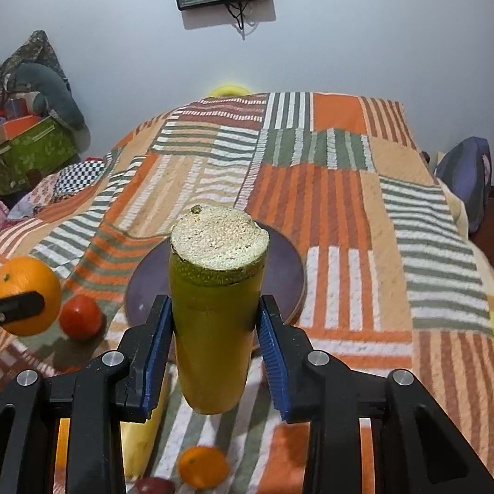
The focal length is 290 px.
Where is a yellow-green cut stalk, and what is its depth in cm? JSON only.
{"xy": [215, 298], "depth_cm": 8.8}
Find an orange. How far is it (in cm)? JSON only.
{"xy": [27, 275], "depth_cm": 18.3}
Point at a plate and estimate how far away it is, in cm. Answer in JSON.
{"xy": [290, 279], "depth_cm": 27.5}
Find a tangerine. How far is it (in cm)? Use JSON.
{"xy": [202, 466], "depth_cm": 14.4}
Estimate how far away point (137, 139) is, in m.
0.616
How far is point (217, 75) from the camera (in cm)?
120.8
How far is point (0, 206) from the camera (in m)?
0.840
